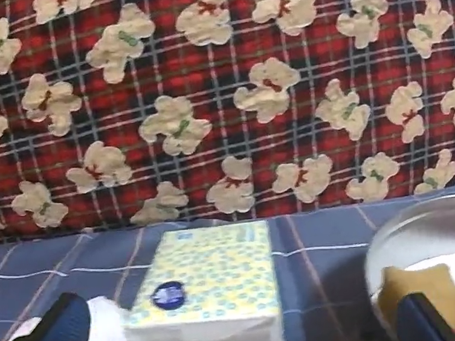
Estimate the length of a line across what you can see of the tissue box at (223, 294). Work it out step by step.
Physical span ≈ 9.3 cm
Opposite edges: (130, 311), (276, 286)
Apparent span = √((276 - 130)² + (311 - 286)²) = 148 px
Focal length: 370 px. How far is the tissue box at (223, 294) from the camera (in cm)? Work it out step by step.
Depth = focal length × physical span / apparent span = 370 × 9.3 / 148 = 23.3 cm
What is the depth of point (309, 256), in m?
0.354
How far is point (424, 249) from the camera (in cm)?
29.3
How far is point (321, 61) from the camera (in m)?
0.400
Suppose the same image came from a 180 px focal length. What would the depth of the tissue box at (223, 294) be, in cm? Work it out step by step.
Depth = focal length × physical span / apparent span = 180 × 9.3 / 148 = 11.3 cm
